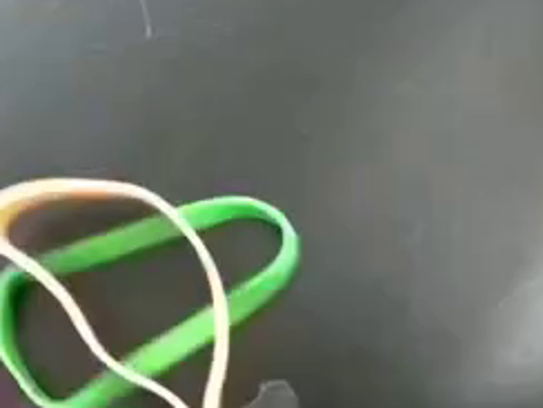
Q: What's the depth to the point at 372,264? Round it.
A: 17 centimetres
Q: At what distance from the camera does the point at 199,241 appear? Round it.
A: 17 centimetres
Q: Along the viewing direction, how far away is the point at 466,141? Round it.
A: 17 centimetres
